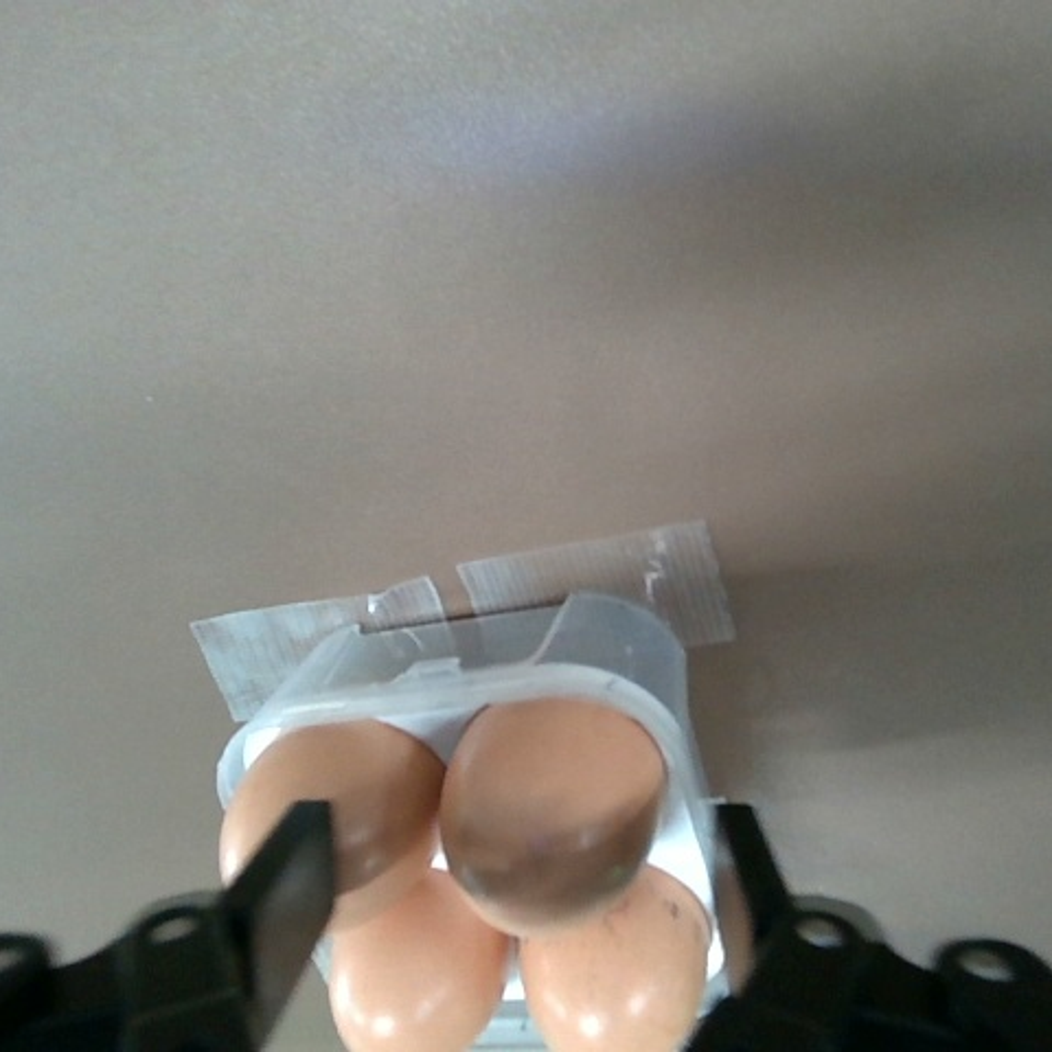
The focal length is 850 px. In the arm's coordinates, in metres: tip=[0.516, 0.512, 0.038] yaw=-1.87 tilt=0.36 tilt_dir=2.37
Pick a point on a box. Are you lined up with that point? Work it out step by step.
Box: at (632, 649)
Going straight down, the gripper lands at: (528, 838)
Error right in the image ≈ 0.016 m
Error up in the image ≈ 0.028 m
Image right, in the arm's axes = (cos(yaw), sin(yaw)) = (cos(-1.87), sin(-1.87)) = (-0.295, -0.956)
Image up, in the arm's axes = (-sin(yaw), cos(yaw)) = (0.956, -0.295)
Move = error right × image right + error up × image up = 0.016 × (-0.295, -0.956) + 0.028 × (0.956, -0.295) = (0.022, -0.024) m
Goal = tip + move = (0.516, 0.512) + (0.022, -0.024) = (0.538, 0.488) m
Distance to move = √(0.022² + (-0.024)²) = 0.033 m
Lined up (within 0.02 m)? 0.033 ≥ 0.02, so no
